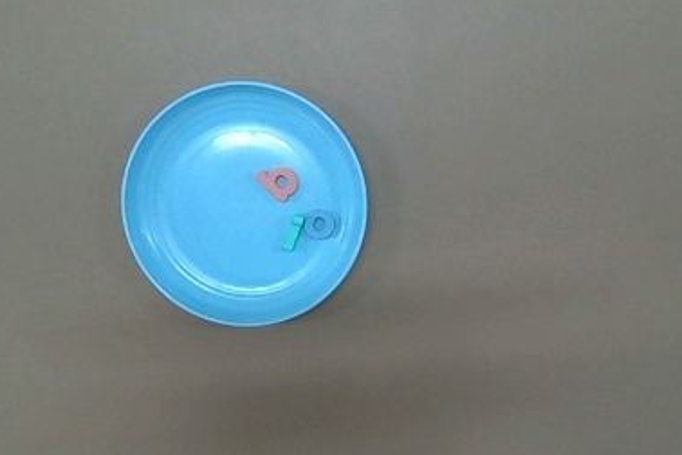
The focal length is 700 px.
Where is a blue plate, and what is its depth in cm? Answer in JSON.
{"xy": [179, 257], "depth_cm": 58.7}
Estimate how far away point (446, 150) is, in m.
0.574
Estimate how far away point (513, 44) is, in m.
0.557
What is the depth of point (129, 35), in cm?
55.8
